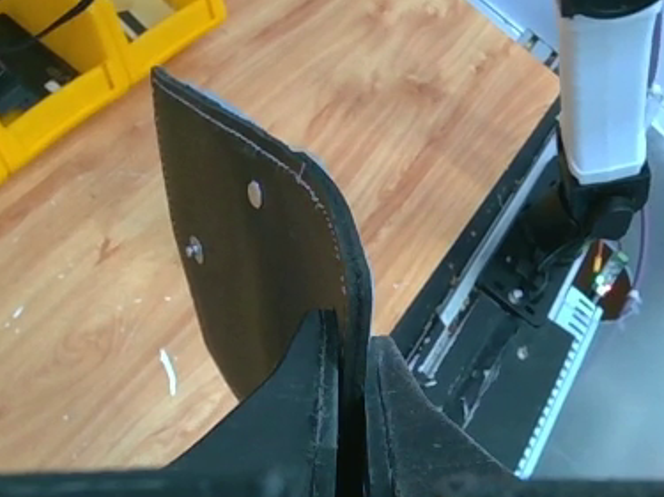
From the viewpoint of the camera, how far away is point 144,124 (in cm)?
61.7

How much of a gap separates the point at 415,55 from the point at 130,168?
32.8 cm

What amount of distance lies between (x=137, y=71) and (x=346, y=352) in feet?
1.70

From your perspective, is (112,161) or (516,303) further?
(516,303)

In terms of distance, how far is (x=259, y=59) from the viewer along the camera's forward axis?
0.69 meters

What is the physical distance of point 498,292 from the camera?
671 millimetres

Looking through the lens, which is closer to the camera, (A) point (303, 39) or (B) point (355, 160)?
(B) point (355, 160)

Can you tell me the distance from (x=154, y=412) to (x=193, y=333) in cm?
6.4

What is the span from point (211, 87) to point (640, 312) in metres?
0.45

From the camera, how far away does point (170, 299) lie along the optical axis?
0.56 m

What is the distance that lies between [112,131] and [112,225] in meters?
0.08

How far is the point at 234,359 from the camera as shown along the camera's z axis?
202 millimetres

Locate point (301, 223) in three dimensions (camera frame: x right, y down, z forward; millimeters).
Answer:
(-6, -5, 149)

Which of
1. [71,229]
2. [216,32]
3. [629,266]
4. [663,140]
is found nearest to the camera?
[71,229]

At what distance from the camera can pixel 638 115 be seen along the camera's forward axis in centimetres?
50.7

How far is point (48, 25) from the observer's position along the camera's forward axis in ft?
1.94

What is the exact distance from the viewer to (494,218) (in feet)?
2.33

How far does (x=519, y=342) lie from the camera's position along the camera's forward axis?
65.4 centimetres

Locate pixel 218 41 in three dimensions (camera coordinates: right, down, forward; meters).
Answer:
(-0.101, -0.185, 0.687)

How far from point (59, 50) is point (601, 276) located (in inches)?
20.54

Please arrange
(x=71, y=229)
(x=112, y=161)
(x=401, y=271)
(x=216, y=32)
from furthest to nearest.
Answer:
(x=216, y=32) → (x=401, y=271) → (x=112, y=161) → (x=71, y=229)

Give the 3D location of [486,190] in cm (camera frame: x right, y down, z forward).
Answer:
(14.8, -5.6, 72.6)

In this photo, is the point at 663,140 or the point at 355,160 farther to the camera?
the point at 663,140
